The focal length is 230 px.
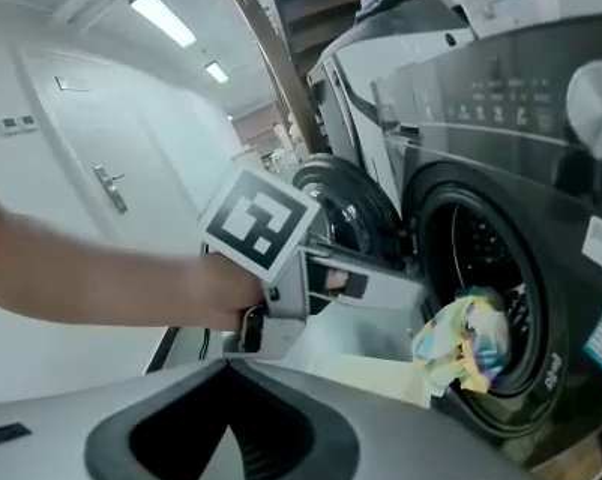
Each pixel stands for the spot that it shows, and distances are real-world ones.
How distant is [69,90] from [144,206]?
983 millimetres

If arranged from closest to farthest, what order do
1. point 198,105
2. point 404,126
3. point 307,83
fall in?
point 404,126 → point 307,83 → point 198,105

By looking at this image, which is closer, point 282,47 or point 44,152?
point 44,152

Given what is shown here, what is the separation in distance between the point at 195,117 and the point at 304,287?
3.798 m

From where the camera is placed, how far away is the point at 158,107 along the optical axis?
6.425ft

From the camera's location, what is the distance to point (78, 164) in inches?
32.19

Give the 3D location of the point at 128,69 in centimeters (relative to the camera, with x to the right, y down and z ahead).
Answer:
(-159.9, -181.2, 154.9)

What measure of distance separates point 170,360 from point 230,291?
126.6cm

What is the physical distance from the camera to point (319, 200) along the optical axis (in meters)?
0.697

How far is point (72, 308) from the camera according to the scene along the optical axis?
116mm

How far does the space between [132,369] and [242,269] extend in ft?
3.854

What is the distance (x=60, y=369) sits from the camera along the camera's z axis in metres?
0.462

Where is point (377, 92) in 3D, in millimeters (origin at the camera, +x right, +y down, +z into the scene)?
(182, -319, 465)

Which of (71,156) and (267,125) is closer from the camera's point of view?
(71,156)

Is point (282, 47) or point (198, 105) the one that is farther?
point (198, 105)

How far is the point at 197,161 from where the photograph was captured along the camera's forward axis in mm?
2534

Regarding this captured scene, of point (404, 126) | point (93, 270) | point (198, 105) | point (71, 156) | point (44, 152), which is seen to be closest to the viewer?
point (93, 270)

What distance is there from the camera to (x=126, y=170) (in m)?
1.235

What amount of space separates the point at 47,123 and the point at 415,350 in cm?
184.3

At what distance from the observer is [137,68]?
1729 mm

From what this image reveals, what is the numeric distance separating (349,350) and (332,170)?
69.4 centimetres

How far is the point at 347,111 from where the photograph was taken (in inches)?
34.81

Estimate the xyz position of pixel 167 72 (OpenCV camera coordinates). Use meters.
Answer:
(-1.767, -2.531, 2.505)
